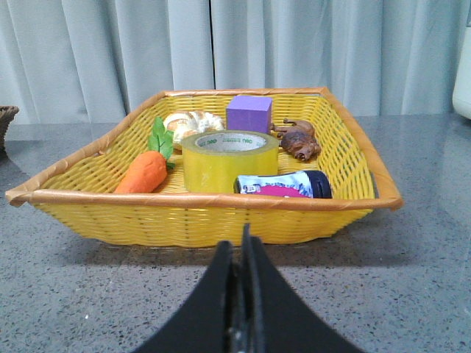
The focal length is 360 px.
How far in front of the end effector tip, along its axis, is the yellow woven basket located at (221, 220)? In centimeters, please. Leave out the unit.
14.2
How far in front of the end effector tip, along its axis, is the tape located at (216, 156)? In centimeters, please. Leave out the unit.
24.8
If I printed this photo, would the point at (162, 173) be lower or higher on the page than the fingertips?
higher
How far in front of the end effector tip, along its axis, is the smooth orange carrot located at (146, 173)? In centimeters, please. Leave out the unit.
26.6
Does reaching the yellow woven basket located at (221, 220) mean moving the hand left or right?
left
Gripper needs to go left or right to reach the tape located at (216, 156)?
left
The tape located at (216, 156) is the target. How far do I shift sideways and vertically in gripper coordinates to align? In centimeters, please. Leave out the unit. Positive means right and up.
(-2.1, -4.6)
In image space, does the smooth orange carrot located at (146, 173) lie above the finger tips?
yes
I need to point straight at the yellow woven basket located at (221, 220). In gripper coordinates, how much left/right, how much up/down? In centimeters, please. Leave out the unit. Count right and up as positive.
(-1.3, -6.1)
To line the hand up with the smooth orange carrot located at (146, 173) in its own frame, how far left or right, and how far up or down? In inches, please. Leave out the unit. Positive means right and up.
(-3.9, -2.8)
